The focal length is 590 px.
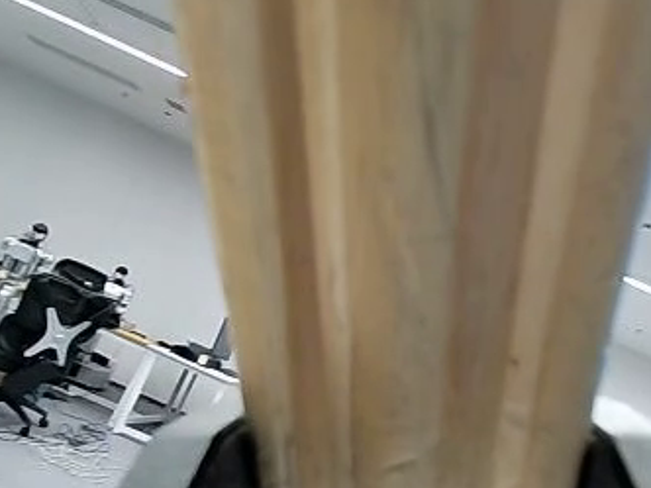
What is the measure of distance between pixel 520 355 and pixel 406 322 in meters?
0.014

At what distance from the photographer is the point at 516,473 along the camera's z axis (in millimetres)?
68

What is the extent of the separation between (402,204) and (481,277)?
1.2 centimetres

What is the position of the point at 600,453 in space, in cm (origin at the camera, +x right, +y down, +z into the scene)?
(3.4, 2.6, 6.7)

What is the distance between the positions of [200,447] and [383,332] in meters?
0.028

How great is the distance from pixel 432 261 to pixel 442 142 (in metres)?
0.012

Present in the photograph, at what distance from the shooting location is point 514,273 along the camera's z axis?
2.44 inches

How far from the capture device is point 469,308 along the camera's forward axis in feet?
0.207

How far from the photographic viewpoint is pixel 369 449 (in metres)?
0.069

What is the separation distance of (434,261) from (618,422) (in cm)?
3.5

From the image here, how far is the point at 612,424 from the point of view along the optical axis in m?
0.070

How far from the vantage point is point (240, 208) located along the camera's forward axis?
0.067m

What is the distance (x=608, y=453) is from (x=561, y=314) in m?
0.020

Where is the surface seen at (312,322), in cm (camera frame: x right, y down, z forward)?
(-0.1, 0.9, 6.7)

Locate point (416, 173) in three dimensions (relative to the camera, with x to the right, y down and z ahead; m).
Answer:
(0.009, -0.007, 0.059)

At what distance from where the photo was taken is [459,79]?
5.6 cm

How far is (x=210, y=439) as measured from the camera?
74 mm

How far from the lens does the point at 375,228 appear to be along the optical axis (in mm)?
62
